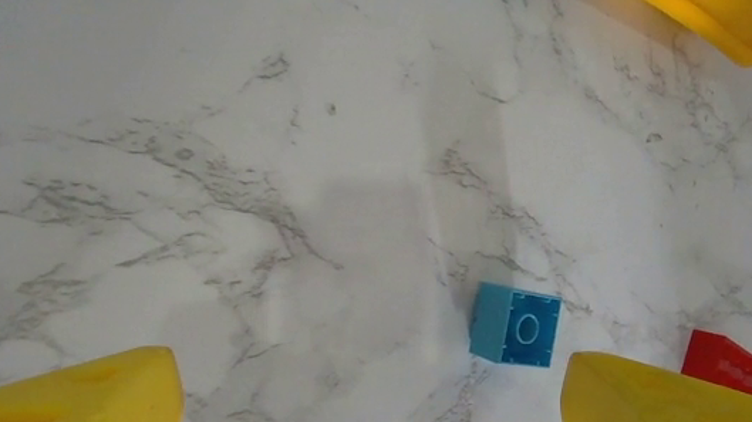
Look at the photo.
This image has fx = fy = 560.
Q: Would it be wrong to deny that the red lego seen at 721,363 is to the left of the blue lego seen at 516,326, from the camera's perspective?
A: No.
Q: If the blue lego seen at 516,326 tows the red lego seen at 721,363 behind it, which way is the pair heading in the image, right or left?
A: Left.
